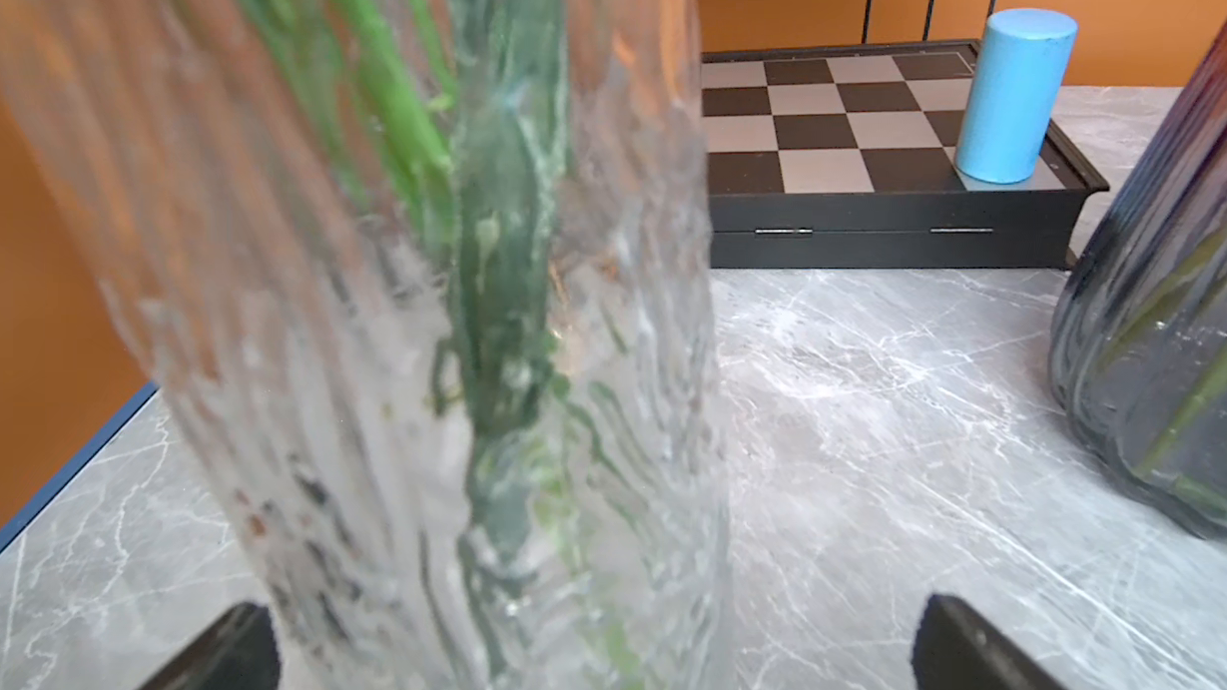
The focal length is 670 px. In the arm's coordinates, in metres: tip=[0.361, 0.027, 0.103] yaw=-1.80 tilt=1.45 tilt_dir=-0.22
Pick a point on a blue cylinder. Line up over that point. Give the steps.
Blue cylinder: pixel (1029, 35)
Spot straight below the gripper: below the picture
Error right in the picture ≈ 0.157 m
Error up in the picture ≈ 0.190 m
Picture right, in the arm's axes = (cos(yaw), sin(yaw)) = (cos(-1.80), sin(-1.80)) = (-0.227, -0.974)
Picture up, in the arm's axes = (-sin(yaw), cos(yaw)) = (0.974, -0.227)
Move = error right · picture right + error up · picture up = 0.157 · (-0.227, -0.974) + 0.190 · (0.974, -0.227) = (0.149, -0.196) m
Target = tip + move = (0.361, 0.027) + (0.149, -0.196) = (0.510, -0.169) m
Distance to move = √(0.149² + (-0.196)²) = 0.246 m
Lined up before moving (within 0.02 m)? 0.246 ≥ 0.02, so no
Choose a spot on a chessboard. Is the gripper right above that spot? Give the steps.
Chessboard: pixel (836, 185)
Spot straight below the gripper: below the picture
Error right in the picture ≈ 0.097 m
Error up in the picture ≈ 0.199 m
Picture right, in the arm's axes = (cos(yaw), sin(yaw)) = (cos(-1.80), sin(-1.80)) = (-0.227, -0.974)
Picture up, in the arm's axes = (-sin(yaw), cos(yaw)) = (0.974, -0.227)
Move = error right · picture right + error up · picture up = 0.097 · (-0.227, -0.974) + 0.199 · (0.974, -0.227) = (0.172, -0.140) m
Target = tip + move = (0.361, 0.027) + (0.172, -0.140) = (0.533, -0.113) m
Distance to move = √(0.172² + (-0.140)²) = 0.222 m
Lined up (within 0.02 m)? 0.222 ≥ 0.02, so no
